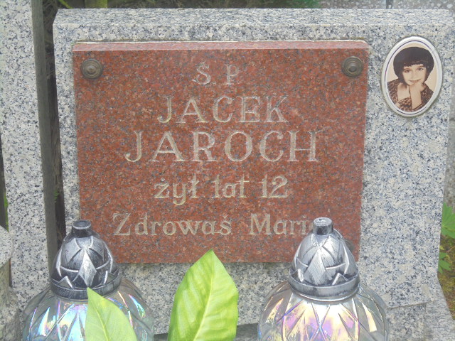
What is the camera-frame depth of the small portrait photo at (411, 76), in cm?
179.8
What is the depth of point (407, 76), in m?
1.792
